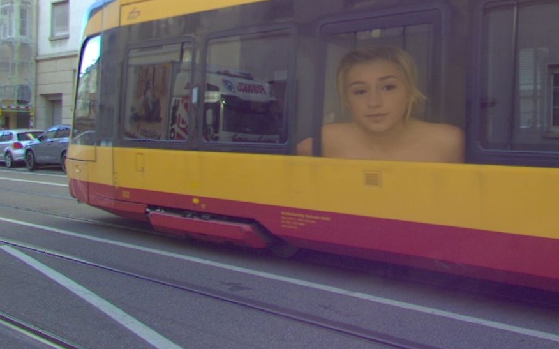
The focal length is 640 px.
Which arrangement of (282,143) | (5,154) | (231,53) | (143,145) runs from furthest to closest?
1. (5,154)
2. (143,145)
3. (231,53)
4. (282,143)

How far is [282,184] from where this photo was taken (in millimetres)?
6504

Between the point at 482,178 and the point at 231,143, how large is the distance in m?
3.14

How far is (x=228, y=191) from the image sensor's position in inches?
283

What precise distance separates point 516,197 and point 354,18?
2.21 meters

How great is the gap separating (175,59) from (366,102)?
12.0 ft

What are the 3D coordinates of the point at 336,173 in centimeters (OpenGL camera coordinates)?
(54, 0, -597)

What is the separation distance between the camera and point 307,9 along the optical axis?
6.28 metres

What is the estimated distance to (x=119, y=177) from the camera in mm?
8900

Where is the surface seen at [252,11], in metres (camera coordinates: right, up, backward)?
(-0.29, 1.71, -6.85)

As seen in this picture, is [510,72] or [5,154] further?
[5,154]

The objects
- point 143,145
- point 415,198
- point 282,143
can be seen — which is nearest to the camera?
point 415,198

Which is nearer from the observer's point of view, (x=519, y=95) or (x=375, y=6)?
(x=519, y=95)

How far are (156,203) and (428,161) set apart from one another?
13.3ft

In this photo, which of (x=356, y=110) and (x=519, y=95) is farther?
(x=356, y=110)

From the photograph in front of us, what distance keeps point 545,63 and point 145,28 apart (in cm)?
544

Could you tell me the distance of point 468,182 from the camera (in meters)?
4.93

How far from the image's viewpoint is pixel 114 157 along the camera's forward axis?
29.4 ft

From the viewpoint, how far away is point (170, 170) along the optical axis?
7.91m

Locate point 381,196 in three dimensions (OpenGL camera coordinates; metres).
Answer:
(0.90, -0.19, -5.59)

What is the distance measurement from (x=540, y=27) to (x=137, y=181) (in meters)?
5.55

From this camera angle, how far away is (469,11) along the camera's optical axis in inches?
193

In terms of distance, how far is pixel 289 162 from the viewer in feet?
21.0
